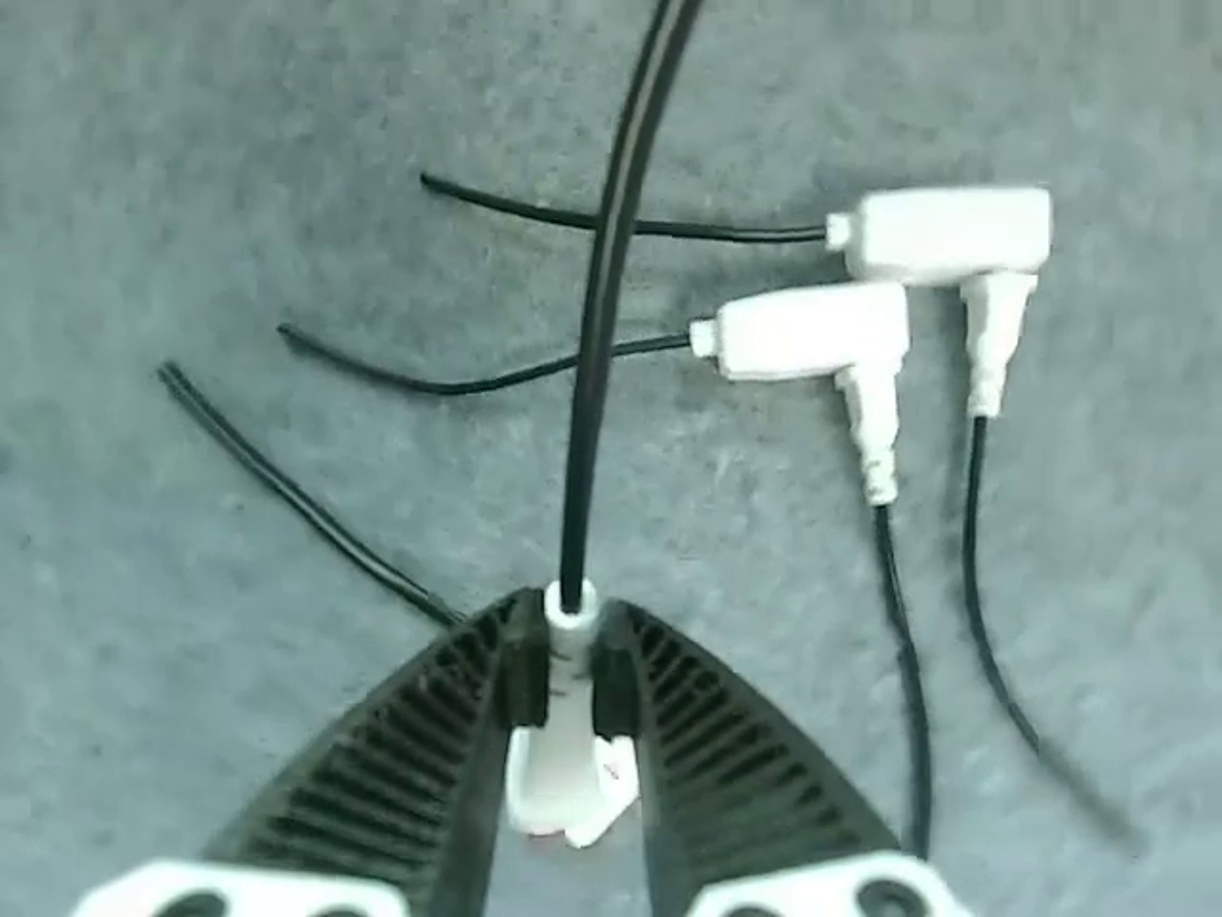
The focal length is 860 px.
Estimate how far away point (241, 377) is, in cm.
25.9
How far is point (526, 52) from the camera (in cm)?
26.8
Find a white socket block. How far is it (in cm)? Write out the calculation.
Location: (919, 237)
Edge pixels: (937, 187), (941, 282)
Span in the image = sqrt((941 - 937)^2 + (282 - 187)^2) = 95 px
Physical span: about 2.4 cm
Distance = focal length * physical span / span in the image = 860 * 2.4 / 95 = 21.7 cm
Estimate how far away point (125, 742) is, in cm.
24.7
